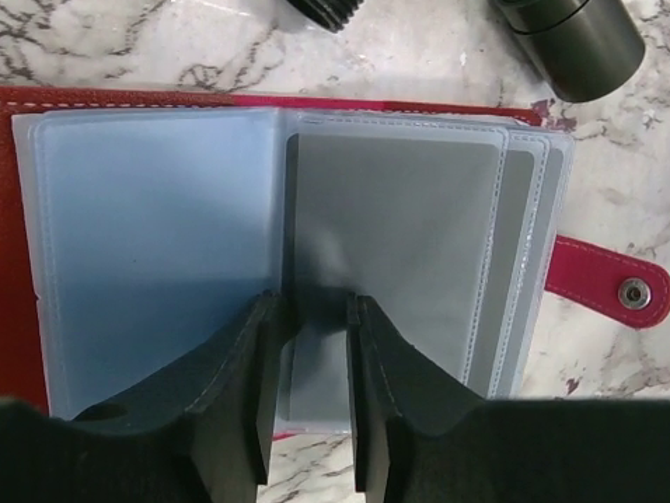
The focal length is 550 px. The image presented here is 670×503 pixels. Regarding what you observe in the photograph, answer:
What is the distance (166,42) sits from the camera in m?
0.119

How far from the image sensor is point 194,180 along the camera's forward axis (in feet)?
0.387

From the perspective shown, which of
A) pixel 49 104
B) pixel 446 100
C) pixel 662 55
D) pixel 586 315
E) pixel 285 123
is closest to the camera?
pixel 49 104

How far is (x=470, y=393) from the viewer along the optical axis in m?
0.084

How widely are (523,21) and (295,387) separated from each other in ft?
0.393

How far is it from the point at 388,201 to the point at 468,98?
48 millimetres

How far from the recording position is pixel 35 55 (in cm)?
10.8

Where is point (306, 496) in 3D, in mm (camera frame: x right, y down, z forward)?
(-10, 85, 192)

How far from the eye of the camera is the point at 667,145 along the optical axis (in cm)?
22.3

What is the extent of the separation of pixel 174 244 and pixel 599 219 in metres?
0.172

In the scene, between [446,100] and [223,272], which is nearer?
[223,272]

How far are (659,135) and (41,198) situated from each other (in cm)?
22.2

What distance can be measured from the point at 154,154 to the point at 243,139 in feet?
0.069

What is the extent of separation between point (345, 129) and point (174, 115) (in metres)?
0.041

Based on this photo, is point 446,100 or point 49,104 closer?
point 49,104

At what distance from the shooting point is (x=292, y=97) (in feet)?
0.449

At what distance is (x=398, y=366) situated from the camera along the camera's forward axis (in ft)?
0.308

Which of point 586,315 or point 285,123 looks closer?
point 285,123

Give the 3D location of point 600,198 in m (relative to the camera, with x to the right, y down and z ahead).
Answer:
(0.104, -0.021, 0.213)

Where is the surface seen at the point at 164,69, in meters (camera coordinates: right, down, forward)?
(-0.038, -0.040, 0.120)

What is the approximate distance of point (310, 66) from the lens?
13.6 centimetres

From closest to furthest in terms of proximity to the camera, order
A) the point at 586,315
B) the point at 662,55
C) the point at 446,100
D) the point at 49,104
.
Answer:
the point at 49,104
the point at 446,100
the point at 662,55
the point at 586,315

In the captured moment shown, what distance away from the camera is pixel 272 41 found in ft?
0.425
